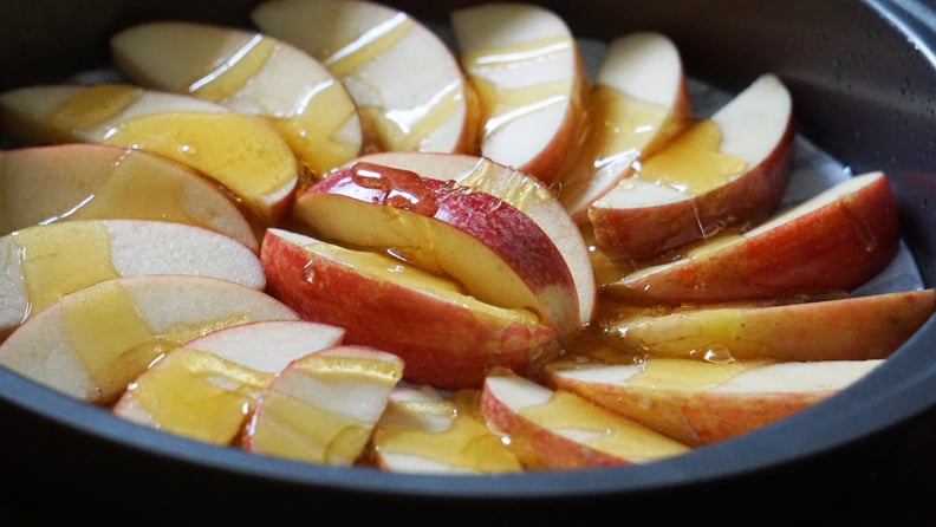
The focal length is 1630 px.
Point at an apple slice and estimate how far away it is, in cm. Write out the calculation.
Location: (707, 391)
Edge pixels: (548, 384), (882, 360)
Span in pixels = √((882 − 548)² + (384 − 360)²) = 335 px
True span ≈ 7.0 cm
Depth = focal length × true span ÷ span in pixels = 1630 × 7.0 ÷ 335 = 34.1 cm
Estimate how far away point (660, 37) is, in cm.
45.8
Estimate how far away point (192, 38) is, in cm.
44.8
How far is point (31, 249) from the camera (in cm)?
37.3
